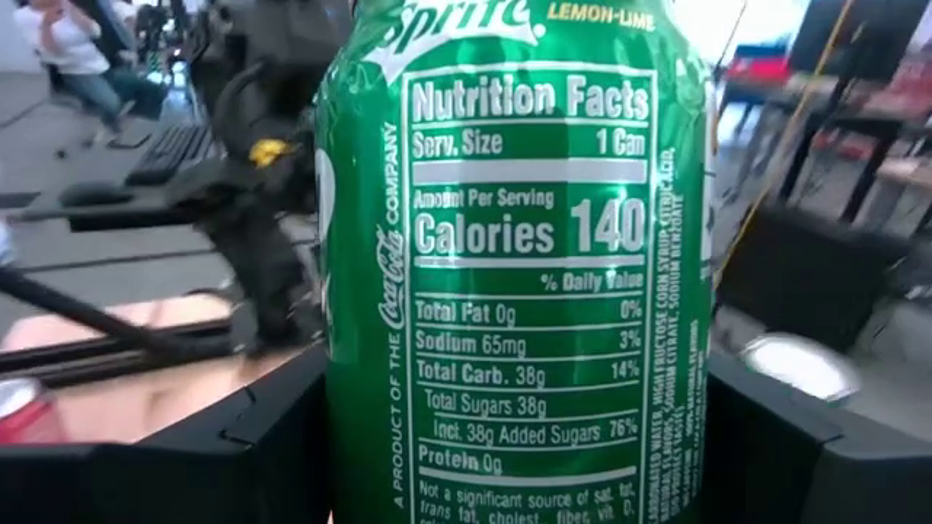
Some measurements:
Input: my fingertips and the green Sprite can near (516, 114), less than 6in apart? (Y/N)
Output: Y
